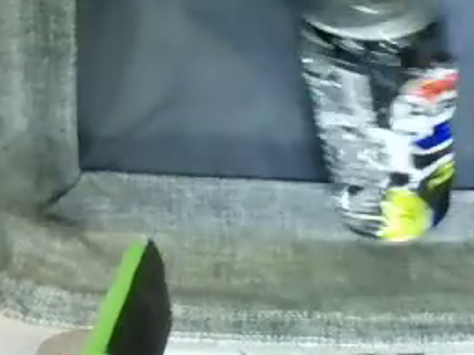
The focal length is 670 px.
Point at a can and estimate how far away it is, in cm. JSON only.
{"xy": [377, 63], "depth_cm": 25.3}
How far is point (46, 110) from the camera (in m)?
0.29
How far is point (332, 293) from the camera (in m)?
0.30
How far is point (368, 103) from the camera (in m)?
0.26
